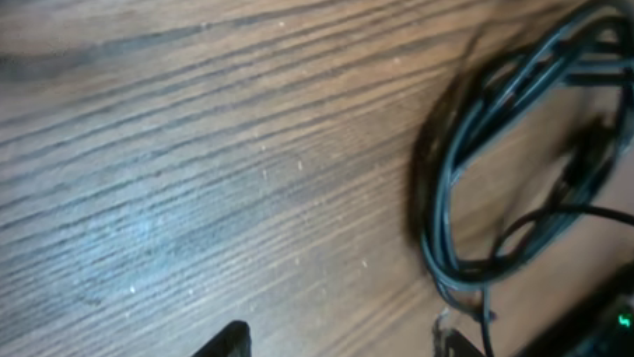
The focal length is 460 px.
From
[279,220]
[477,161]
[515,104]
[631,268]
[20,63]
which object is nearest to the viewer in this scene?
[20,63]

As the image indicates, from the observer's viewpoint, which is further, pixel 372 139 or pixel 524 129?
pixel 524 129

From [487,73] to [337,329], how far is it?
0.14 m

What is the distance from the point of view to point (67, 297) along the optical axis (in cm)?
13.3

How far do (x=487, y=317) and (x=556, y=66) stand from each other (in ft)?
0.61

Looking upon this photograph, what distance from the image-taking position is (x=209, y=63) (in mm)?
121

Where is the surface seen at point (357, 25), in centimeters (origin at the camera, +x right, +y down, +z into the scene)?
(1.3, -4.7, 14.0)

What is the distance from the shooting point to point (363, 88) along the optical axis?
0.15 meters

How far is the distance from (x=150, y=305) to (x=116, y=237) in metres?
0.03

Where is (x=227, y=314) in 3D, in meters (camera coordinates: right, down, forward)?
(-0.033, 0.051, 0.171)

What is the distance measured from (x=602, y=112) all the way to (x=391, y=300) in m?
0.17

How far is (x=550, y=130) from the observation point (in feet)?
0.77

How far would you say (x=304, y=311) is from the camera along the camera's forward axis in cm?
19.6

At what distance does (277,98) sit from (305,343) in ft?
0.40

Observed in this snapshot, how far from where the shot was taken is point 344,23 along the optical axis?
5.39 inches

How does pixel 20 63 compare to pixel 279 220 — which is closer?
pixel 20 63

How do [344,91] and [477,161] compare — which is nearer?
[344,91]

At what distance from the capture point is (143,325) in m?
0.15

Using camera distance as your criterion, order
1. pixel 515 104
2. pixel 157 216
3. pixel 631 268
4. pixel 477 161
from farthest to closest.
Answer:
pixel 631 268
pixel 477 161
pixel 515 104
pixel 157 216

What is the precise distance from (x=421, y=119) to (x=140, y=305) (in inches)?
4.71

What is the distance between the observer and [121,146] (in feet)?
0.39

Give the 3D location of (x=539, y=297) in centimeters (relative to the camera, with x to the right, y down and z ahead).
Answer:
(18.1, 9.7, 35.5)

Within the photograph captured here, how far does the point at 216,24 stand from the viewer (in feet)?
0.39
